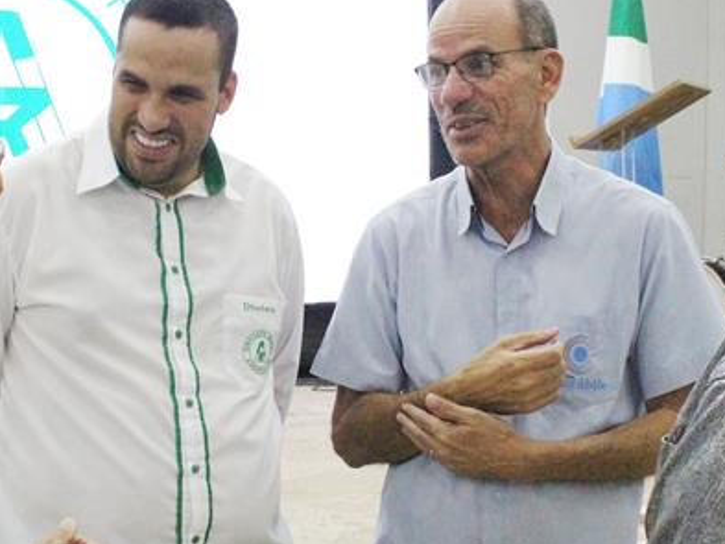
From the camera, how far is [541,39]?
6.01 ft

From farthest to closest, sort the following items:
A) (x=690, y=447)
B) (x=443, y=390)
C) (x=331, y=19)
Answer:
(x=331, y=19) → (x=443, y=390) → (x=690, y=447)

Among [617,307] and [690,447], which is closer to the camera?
[690,447]

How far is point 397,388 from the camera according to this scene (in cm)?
185

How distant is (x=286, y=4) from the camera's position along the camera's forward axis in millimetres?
6083

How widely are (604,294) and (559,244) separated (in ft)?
0.30

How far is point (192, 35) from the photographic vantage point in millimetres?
1733

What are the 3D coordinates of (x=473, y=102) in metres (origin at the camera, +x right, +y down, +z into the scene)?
(0.15, -0.23, 1.79)

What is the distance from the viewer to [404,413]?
1713 millimetres

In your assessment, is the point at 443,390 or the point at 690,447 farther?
the point at 443,390

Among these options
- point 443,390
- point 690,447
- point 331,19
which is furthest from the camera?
point 331,19

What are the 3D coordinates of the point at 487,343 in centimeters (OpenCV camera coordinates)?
(17, 10, 178)

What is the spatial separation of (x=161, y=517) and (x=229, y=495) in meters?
0.10

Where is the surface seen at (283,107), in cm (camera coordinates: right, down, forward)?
(-37, -77, 614)

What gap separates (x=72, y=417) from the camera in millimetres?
1697

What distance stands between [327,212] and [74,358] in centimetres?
454

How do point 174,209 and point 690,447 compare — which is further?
point 174,209

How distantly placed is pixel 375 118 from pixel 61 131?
1.55m

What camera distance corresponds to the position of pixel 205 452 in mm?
1735

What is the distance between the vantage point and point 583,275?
1.77m

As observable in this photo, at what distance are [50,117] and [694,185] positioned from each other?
5457mm

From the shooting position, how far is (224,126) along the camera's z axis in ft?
19.9

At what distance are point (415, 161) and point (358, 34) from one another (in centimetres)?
66
